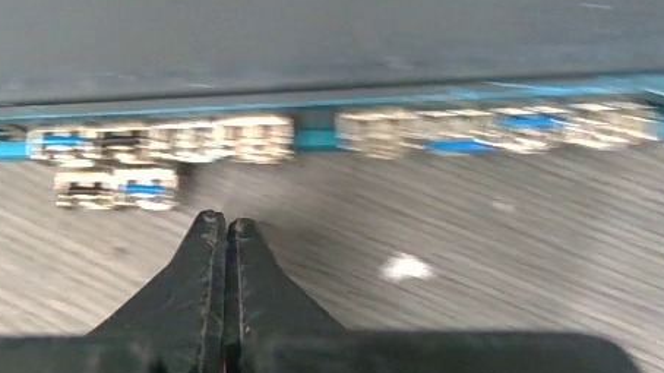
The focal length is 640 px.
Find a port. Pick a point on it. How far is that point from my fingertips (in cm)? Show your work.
Where the fingertips would meet: at (226, 232), depth ≈ 14.9 cm
Port: at (85, 187), depth ≈ 15.4 cm
Ahead = object depth - fingertip depth = 15.4 - 14.9 = 0.5 cm
Right of the fingertips ≈ -3.5 cm
Down from the fingertips ≈ -1.0 cm
Total distance = √(ahead² + right² + down²) = √(0.5² + (-3.5)² + (-1.0)²) = 3.7 cm
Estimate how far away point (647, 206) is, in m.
0.143
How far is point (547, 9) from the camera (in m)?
0.119
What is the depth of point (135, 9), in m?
0.134
